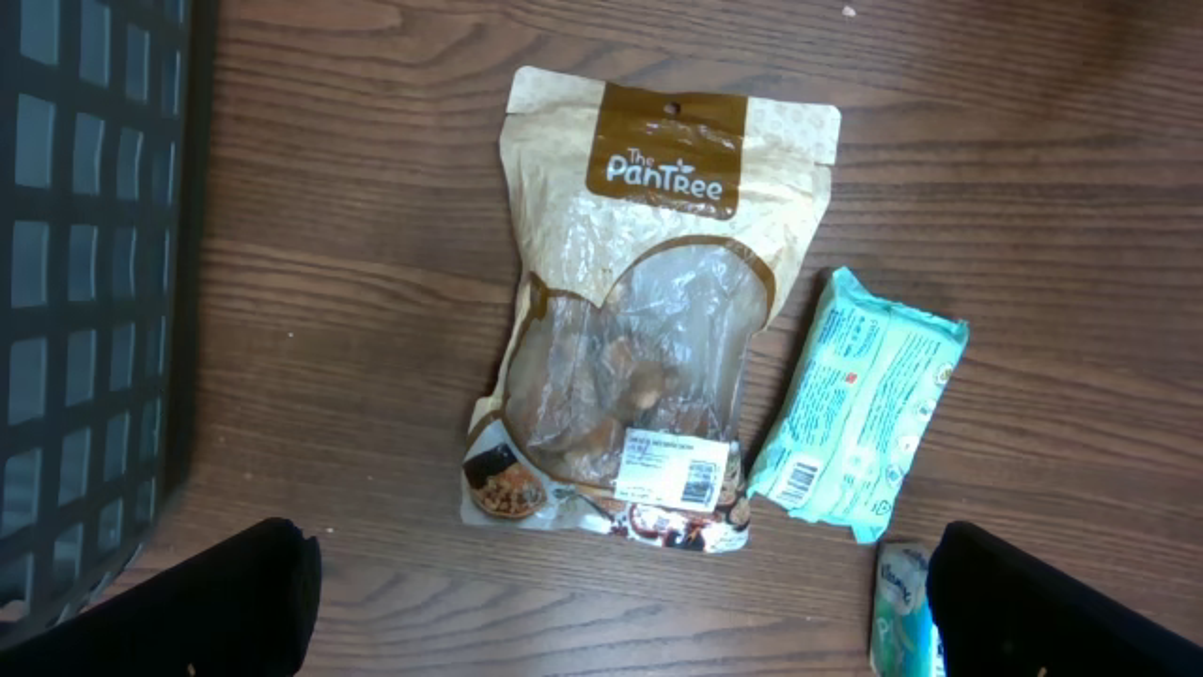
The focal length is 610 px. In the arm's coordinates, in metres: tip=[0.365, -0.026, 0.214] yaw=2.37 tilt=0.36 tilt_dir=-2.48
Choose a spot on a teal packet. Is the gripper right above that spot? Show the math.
Teal packet: at (884, 348)
Spot straight below the gripper: (582, 369)
Gap right in the picture ≈ 0.144 m
Gap up in the picture ≈ 0.009 m
Picture right, in the arm's axes = (cos(yaw), sin(yaw)) = (cos(2.37), sin(2.37)) = (-0.717, 0.697)
Picture up, in the arm's axes = (-sin(yaw), cos(yaw)) = (-0.697, -0.717)
Move = gap right * picture right + gap up * picture up = 0.144 * (-0.717, 0.697) + 0.009 * (-0.697, -0.717) = (-0.110, 0.094) m
Goal = tip + move = (0.365, -0.026) + (-0.110, 0.094) = (0.255, 0.068) m
Distance to move = sqrt((-0.110)^2 + 0.094^2) = 0.145 m
Lined up (within 0.02 m)? 0.145 >= 0.02, so no
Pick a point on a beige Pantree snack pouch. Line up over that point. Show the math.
Beige Pantree snack pouch: at (670, 185)
Spot straight below the gripper: (582, 369)
Gap right in the picture ≈ 0.039 m
Gap up in the picture ≈ 0.084 m
Picture right, in the arm's axes = (cos(yaw), sin(yaw)) = (cos(2.37), sin(2.37)) = (-0.717, 0.697)
Picture up, in the arm's axes = (-sin(yaw), cos(yaw)) = (-0.697, -0.717)
Move = gap right * picture right + gap up * picture up = 0.039 * (-0.717, 0.697) + 0.084 * (-0.697, -0.717) = (-0.087, -0.033) m
Goal = tip + move = (0.365, -0.026) + (-0.087, -0.033) = (0.278, -0.059) m
Distance to move = sqrt((-0.087)^2 + (-0.033)^2) = 0.093 m
Lined up already (within 0.02 m)? 0.093 >= 0.02, so no
